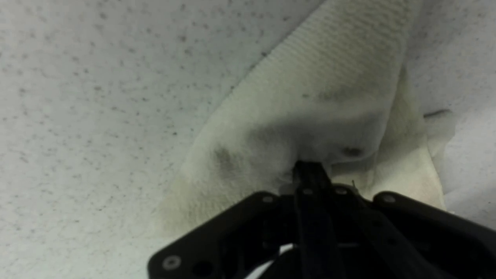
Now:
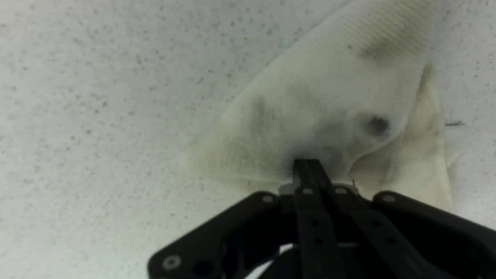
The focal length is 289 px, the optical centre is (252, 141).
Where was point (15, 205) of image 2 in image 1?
out of view
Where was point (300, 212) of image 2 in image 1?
on the gripper
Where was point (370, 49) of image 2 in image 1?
moved
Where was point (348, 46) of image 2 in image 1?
moved
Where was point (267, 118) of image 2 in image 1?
moved
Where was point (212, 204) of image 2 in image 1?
[51, 46]
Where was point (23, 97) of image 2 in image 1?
out of view
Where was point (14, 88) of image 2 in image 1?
out of view
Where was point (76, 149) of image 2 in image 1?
out of view
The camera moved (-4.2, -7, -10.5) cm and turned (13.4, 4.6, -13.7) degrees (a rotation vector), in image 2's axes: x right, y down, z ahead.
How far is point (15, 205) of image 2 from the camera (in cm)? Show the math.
Match in image 1: out of view, so can't triangulate
Depth by eye ~ 18.3 cm
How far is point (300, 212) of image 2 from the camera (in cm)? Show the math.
Match in image 1: it moves with the camera, so can't triangulate
Depth by eye ~ 10.5 cm
